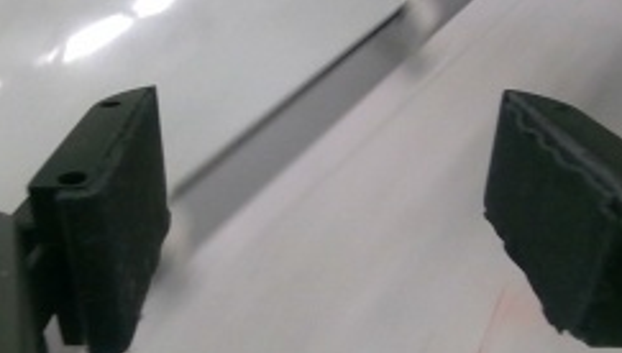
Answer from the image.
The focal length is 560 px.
(1) whether the spot at (252, 344) is farther from the viewer than the spot at (339, 239)
(Y/N)
Solution: N.
(2) How far does the spot at (229, 111) lie from the point of view of this shot?
Solution: Approx. 215 mm.
(3) The spot at (252, 344) and the spot at (208, 57): distance?
Solution: Approx. 108 mm.
(4) the depth at the spot at (236, 251)?
Solution: Approx. 220 mm.
(5) What's the distance to the spot at (264, 351) from the camera position?
Solution: Approx. 196 mm.
